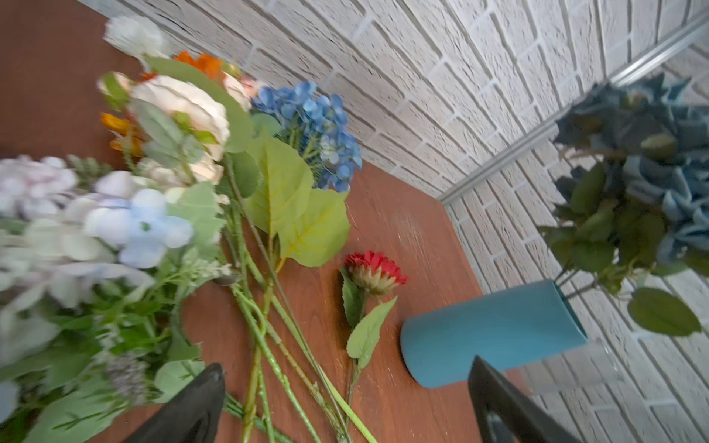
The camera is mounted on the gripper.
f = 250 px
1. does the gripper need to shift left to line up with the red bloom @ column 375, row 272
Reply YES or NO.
NO
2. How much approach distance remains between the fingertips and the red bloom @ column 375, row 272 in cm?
22.1 centimetres
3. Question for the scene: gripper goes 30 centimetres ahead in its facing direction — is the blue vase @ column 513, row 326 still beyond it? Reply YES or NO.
NO
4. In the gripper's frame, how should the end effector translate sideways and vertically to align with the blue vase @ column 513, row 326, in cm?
right by 19.7 centimetres, down by 13.6 centimetres
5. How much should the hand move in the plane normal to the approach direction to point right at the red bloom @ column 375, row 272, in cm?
right by 4.1 centimetres, down by 11.5 centimetres
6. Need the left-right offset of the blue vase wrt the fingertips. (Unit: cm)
right by 19.7 centimetres
